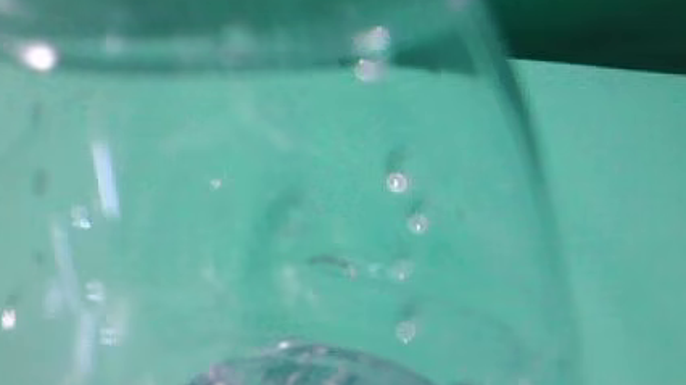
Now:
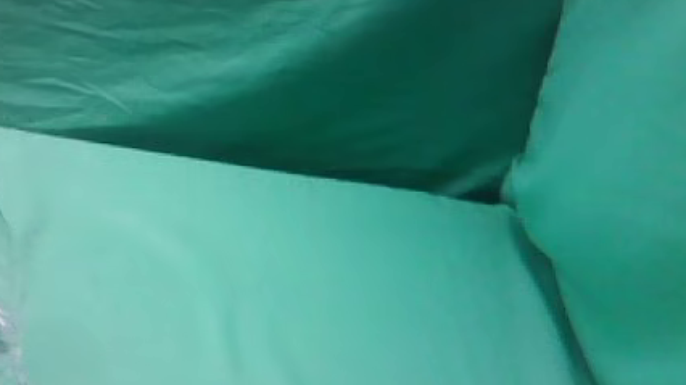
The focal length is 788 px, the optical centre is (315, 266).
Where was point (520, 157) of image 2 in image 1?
out of view
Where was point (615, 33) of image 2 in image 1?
out of view
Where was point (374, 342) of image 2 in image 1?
out of view
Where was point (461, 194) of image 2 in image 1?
out of view
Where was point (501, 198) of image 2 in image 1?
out of view
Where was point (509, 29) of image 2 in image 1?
out of view
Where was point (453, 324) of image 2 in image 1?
out of view
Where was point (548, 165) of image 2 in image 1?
out of view
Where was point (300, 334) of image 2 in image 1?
out of view
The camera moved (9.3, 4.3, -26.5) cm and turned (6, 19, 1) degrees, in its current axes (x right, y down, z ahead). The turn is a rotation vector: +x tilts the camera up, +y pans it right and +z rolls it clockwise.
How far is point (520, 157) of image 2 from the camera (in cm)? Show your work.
Match in image 1: out of view, so can't triangulate
Depth ≈ 69.9 cm
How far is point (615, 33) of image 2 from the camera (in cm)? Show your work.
Match in image 1: out of view, so can't triangulate
Depth ≈ 51.5 cm
